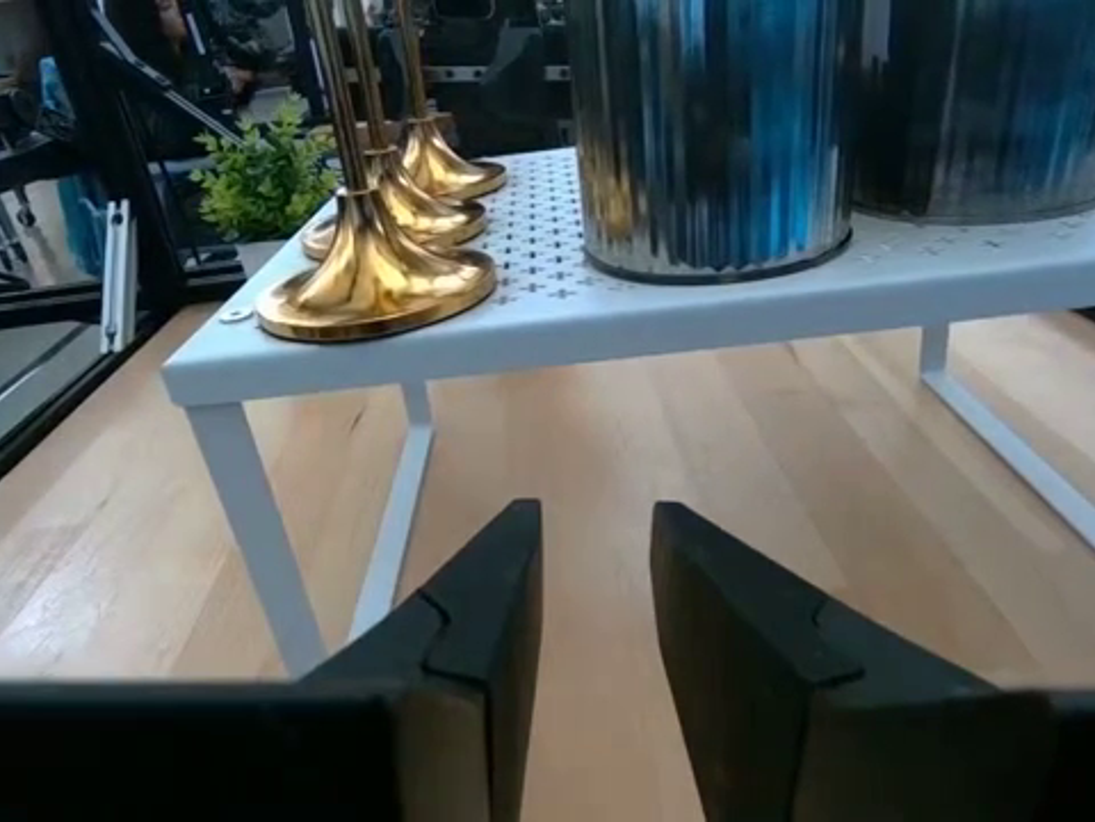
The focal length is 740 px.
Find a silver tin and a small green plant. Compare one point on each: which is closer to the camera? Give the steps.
Silver tin: pixel (712, 78), depth ≈ 16.8 cm
Small green plant: pixel (268, 183), depth ≈ 61.5 cm
Compare the depths: 16.8 < 61.5
Closer to the camera: silver tin
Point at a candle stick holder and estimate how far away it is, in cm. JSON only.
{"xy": [388, 286], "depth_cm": 18.6}
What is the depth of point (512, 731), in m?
0.07
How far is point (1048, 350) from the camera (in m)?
0.44
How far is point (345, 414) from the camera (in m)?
0.48
